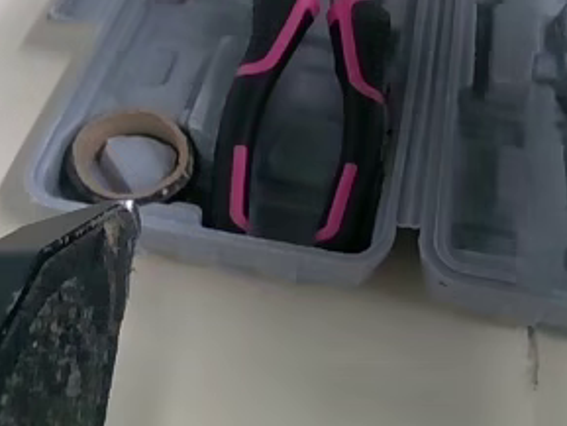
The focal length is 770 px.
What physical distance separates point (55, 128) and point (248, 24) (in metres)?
0.085

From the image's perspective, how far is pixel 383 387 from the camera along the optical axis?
0.223m

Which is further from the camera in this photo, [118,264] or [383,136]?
[383,136]

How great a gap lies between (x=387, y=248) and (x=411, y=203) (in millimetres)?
18

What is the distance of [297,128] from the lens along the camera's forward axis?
10.58 inches

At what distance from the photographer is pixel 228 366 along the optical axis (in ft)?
0.735

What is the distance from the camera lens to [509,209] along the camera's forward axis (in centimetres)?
25.3

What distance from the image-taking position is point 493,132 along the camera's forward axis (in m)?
0.273

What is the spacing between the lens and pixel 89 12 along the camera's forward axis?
0.297 meters

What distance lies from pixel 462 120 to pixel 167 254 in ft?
0.373

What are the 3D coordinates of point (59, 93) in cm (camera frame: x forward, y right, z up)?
(28.1, -8.0, 4.3)

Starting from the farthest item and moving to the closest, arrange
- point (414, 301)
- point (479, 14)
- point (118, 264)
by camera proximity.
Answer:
point (479, 14)
point (414, 301)
point (118, 264)

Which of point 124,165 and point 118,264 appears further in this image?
point 124,165

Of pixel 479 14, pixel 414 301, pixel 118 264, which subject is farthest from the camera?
pixel 479 14

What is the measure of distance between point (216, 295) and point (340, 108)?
8.3 centimetres

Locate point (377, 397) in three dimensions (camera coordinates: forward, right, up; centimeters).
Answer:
(22.1, 2.7, -5.2)

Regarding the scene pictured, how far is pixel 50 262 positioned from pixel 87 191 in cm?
18.0

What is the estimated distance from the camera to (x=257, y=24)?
11.09 inches

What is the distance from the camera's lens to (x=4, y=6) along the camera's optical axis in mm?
312

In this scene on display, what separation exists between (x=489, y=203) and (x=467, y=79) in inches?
2.21

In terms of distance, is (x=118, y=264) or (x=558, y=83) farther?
(x=558, y=83)

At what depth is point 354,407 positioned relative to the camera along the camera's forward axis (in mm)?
220

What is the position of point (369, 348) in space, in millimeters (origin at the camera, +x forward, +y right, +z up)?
(229, 26, -39)
